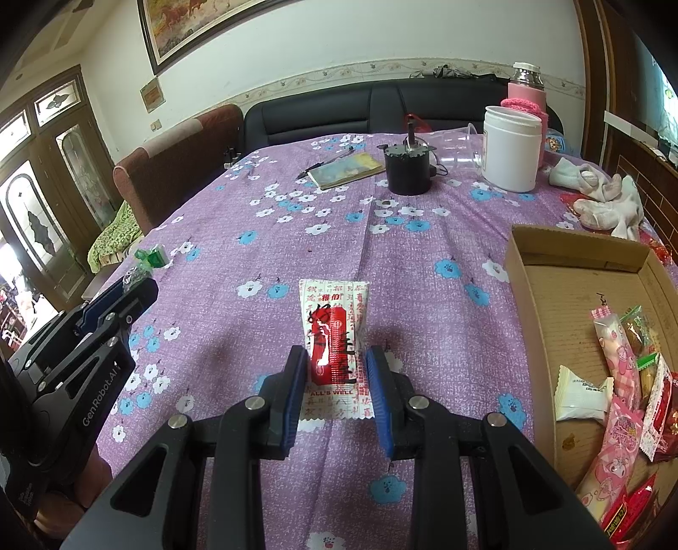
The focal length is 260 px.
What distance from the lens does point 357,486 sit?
4.26 inches

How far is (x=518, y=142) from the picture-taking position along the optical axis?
0.736ft

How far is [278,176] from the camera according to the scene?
1.411ft

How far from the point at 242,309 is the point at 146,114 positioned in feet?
8.859

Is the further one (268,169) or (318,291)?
(268,169)

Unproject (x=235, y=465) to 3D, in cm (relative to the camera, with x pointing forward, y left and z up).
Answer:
(4.9, 2.5, -4.4)

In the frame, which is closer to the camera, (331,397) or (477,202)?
(331,397)

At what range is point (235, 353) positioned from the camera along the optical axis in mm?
189

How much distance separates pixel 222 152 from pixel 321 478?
1715 millimetres

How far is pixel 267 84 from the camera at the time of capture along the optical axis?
129.9cm

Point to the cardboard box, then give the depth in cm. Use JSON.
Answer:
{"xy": [525, 295], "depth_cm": 14.0}

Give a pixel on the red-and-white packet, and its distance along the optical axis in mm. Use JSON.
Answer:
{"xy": [335, 339], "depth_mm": 118}

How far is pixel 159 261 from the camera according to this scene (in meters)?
0.149

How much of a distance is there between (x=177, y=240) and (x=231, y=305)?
0.668ft

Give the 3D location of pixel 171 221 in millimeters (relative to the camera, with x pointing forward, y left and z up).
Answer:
(396, 302, 116)

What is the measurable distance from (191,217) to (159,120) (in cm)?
228.4

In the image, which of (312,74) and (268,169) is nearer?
(268,169)

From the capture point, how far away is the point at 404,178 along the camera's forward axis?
29.1 centimetres

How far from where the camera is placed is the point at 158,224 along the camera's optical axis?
1.101m
